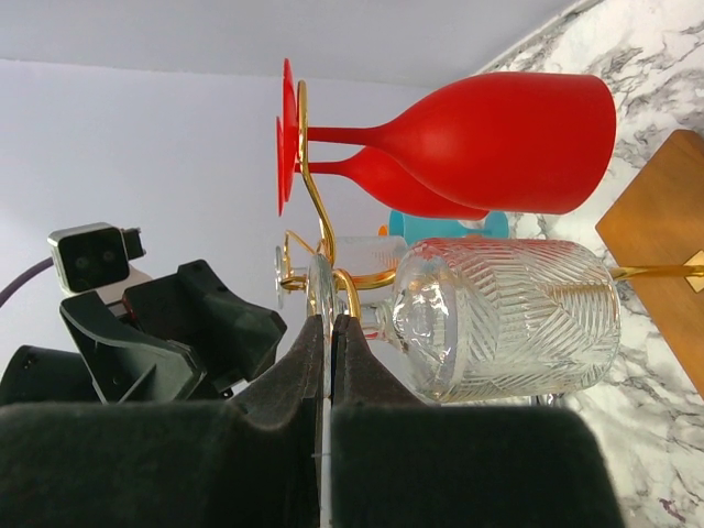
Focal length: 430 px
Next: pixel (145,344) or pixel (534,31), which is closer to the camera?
pixel (145,344)
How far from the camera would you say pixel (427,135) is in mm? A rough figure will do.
229mm
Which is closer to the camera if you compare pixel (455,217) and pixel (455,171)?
pixel (455,171)
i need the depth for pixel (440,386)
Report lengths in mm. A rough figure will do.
152mm
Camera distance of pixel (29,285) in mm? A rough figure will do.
787mm
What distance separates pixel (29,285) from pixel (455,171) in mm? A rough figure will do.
865mm
